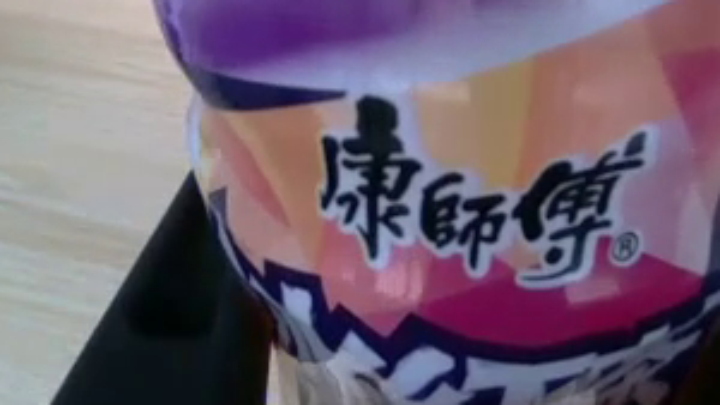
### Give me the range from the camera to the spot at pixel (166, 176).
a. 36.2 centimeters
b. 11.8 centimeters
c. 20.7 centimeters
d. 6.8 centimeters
a.

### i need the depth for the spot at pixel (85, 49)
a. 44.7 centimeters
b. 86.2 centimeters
a.

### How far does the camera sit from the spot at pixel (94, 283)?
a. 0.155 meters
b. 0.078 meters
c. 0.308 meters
c.

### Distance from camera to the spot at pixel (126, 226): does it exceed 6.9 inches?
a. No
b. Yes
b.

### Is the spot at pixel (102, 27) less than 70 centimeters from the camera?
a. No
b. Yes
b.

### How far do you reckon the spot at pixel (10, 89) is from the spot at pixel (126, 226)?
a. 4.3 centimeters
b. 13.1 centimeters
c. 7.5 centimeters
b.

